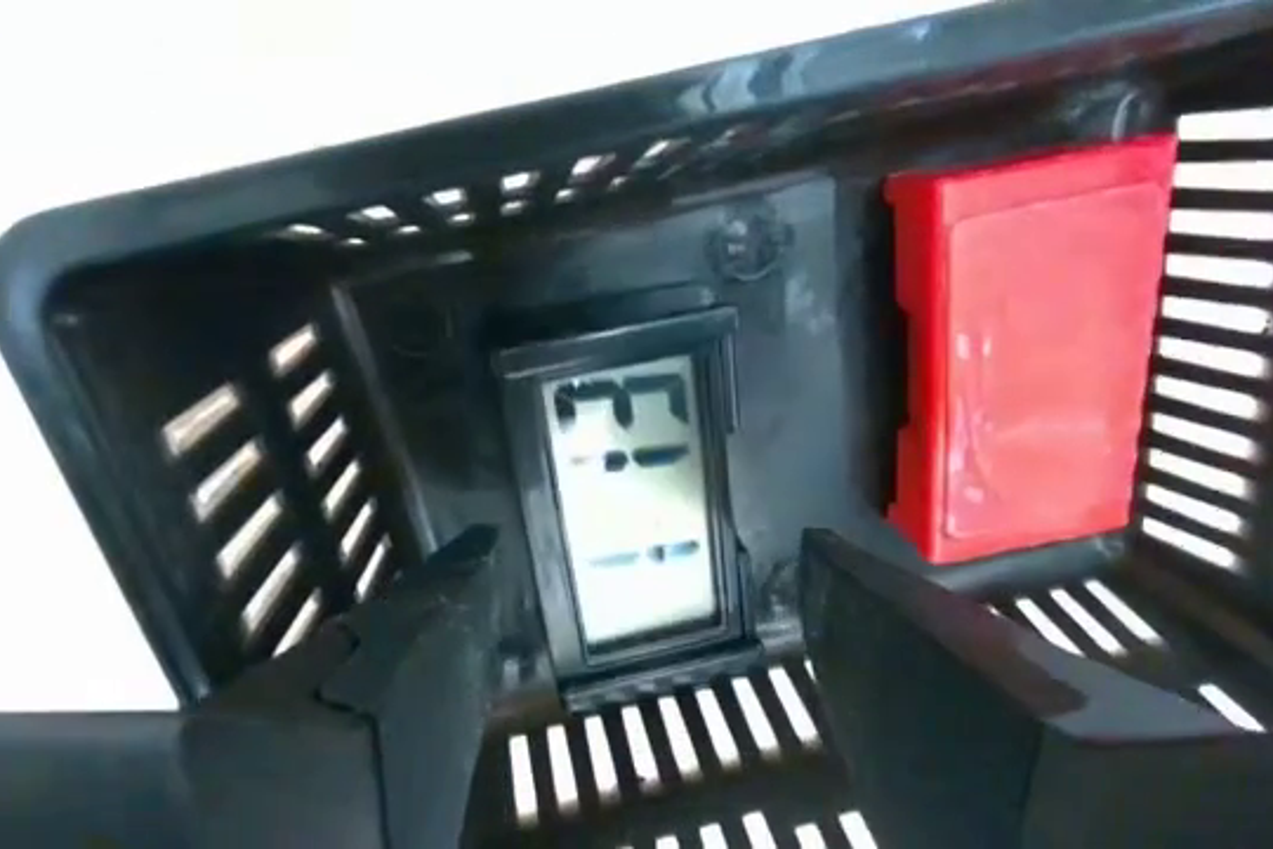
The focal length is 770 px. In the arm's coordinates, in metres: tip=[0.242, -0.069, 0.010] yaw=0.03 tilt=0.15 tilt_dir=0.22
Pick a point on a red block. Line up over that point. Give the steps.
Red block: at (1014, 354)
Where the gripper would land: (634, 523)
Error right in the image ≈ 0.055 m
Error up in the image ≈ 0.027 m
Image right, in the arm's axes = (cos(yaw), sin(yaw)) = (cos(0.03), sin(0.03)) = (1.000, 0.030)
Image up, in the arm's axes = (-sin(yaw), cos(yaw)) = (-0.030, 1.000)
Move = error right × image right + error up × image up = 0.055 × (1.000, 0.030) + 0.027 × (-0.030, 1.000) = (0.054, 0.029) m
New position = tip + move = (0.242, -0.069) + (0.054, 0.029) = (0.296, -0.040) m
Distance to move = √(0.054² + 0.029²) = 0.061 m
Lined up to begin with (within 0.02 m)? 0.061 ≥ 0.02, so no
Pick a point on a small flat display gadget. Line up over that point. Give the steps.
Small flat display gadget: at (635, 510)
Where the gripper would land: (634, 523)
Error right in the image ≈ 0.000 m
Error up in the image ≈ 0.002 m
Image right, in the arm's axes = (cos(yaw), sin(yaw)) = (cos(0.03), sin(0.03)) = (1.000, 0.030)
Image up, in the arm's axes = (-sin(yaw), cos(yaw)) = (-0.030, 1.000)
Move = error right × image right + error up × image up = 0.000 × (1.000, 0.030) + 0.002 × (-0.030, 1.000) = (0.000, 0.002) m
New position = tip + move = (0.242, -0.069) + (0.000, 0.002) = (0.242, -0.067) m
Distance to move = √(0.000² + 0.002²) = 0.002 m
Lined up to begin with (within 0.02 m)? 0.002 < 0.02, so yes
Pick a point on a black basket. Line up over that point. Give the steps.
Black basket: at (177, 425)
Where the gripper would land: (634, 523)
Error right in the image ≈ -0.053 m
Error up in the image ≈ 0.030 m
Image right, in the arm's axes = (cos(yaw), sin(yaw)) = (cos(0.03), sin(0.03)) = (1.000, 0.030)
Image up, in the arm's axes = (-sin(yaw), cos(yaw)) = (-0.030, 1.000)
Move = error right × image right + error up × image up = -0.053 × (1.000, 0.030) + 0.030 × (-0.030, 1.000) = (-0.054, 0.028) m
New position = tip + move = (0.242, -0.069) + (-0.054, 0.028) = (0.188, -0.041) m
Distance to move = √((-0.054)² + 0.028²) = 0.061 m
Lined up to begin with (within 0.02 m)? 0.061 ≥ 0.02, so no
